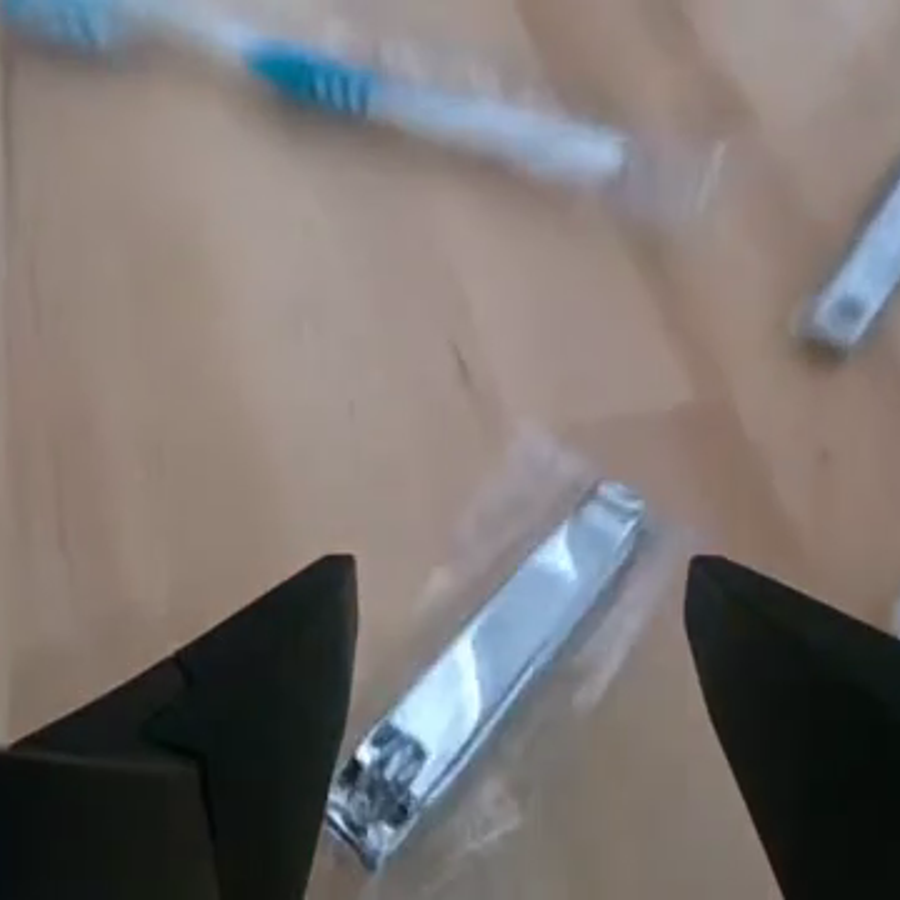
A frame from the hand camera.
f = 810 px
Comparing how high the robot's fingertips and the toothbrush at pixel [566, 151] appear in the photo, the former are lower.
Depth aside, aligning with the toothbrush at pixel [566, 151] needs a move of 17mm to the right and 58mm up.
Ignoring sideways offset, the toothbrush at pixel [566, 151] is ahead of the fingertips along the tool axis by 113mm.
